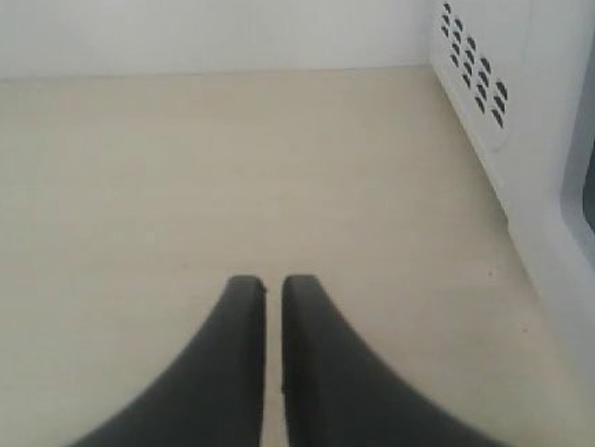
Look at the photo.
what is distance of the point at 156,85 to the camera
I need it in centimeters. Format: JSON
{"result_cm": 63.5}
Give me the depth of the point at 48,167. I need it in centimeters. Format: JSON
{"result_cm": 51.3}
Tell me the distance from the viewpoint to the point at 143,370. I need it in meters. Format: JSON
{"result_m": 0.353}
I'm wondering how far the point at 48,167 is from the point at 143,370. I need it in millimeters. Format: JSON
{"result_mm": 229}
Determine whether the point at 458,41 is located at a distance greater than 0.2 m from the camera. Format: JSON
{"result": true}
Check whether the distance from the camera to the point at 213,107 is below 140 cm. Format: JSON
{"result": true}
